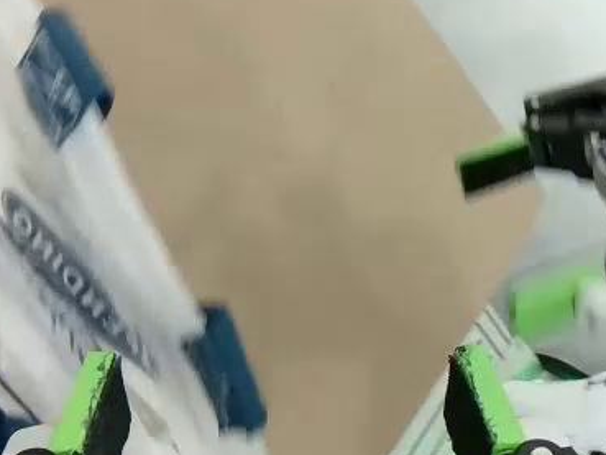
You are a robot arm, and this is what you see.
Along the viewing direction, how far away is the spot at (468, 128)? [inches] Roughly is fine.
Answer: Approximately 26in.
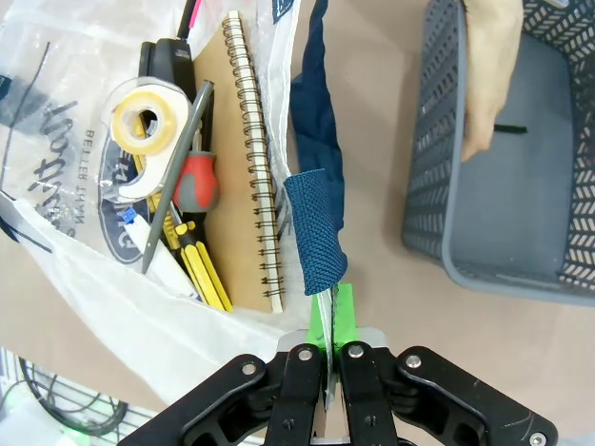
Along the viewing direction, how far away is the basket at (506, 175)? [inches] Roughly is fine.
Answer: Approximately 13in.
